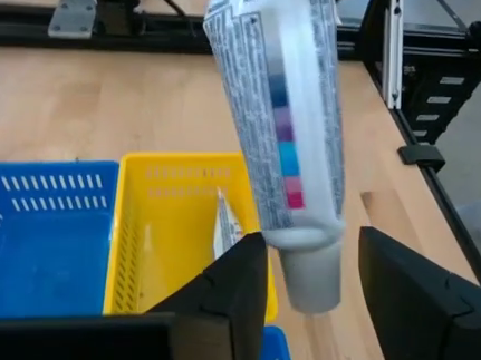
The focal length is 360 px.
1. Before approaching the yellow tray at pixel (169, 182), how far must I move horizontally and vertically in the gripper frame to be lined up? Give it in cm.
11 left / 6 down
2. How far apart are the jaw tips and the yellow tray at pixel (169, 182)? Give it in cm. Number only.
25
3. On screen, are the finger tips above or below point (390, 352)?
above
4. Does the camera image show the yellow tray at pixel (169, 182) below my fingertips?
no
